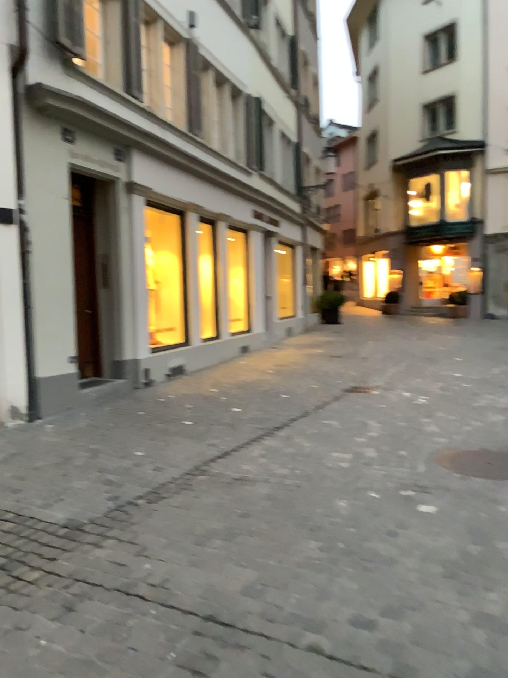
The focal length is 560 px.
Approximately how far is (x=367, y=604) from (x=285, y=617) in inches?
13.6

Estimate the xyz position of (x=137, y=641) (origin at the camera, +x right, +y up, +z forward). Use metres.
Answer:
(-0.43, -1.15, 2.08)

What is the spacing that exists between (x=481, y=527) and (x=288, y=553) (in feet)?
3.50

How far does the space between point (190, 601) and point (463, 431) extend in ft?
10.2

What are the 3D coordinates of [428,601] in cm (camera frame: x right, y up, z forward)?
(72, -110, 228)

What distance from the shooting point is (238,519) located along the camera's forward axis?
10.4ft

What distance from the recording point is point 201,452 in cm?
453

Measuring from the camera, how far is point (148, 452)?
456 centimetres

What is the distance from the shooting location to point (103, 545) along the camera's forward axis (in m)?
2.91

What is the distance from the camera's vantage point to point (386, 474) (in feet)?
12.4

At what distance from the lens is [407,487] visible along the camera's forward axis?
3.53 metres

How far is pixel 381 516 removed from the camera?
311cm

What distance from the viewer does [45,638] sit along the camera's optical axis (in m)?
2.12

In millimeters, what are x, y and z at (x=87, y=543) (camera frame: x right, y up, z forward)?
(-874, -1114, 2947)

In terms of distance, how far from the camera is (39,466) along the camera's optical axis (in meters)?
4.26
